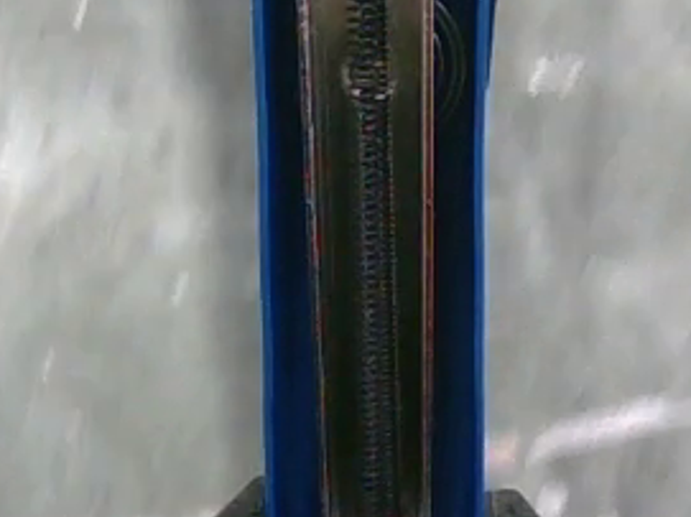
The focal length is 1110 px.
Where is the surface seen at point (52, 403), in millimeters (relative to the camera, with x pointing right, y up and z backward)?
(-40, -20, -155)

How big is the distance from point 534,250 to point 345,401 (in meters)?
0.049

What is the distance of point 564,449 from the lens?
0.497 feet

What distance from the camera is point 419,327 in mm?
110

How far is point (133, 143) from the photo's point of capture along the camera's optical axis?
15.2cm

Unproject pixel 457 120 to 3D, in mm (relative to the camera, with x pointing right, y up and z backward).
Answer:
(11, 13, -110)

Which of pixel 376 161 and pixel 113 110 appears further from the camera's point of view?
pixel 113 110

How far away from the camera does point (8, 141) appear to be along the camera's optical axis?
0.503 feet

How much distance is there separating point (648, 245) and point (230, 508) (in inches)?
2.59

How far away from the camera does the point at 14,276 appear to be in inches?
6.08

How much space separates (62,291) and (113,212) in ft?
0.042

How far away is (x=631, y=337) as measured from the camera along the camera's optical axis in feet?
0.492

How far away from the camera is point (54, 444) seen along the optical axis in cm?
15.6

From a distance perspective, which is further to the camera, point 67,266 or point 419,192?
point 67,266

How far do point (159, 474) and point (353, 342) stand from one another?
0.187 feet

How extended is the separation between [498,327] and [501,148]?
2.4cm

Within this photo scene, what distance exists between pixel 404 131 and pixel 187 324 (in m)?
0.057

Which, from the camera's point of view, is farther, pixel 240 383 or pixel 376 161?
pixel 240 383

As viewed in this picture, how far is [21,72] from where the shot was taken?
6.00 inches

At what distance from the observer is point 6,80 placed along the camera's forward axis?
0.153 meters

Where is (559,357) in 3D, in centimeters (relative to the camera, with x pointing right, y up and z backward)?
(3.0, -1.4, -15.1)
